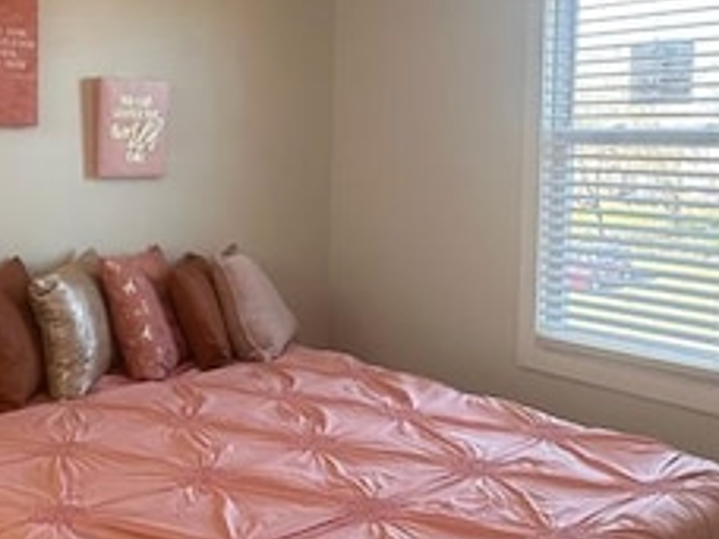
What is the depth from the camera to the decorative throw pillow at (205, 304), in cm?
289.5
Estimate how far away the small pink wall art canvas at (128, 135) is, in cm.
318.2
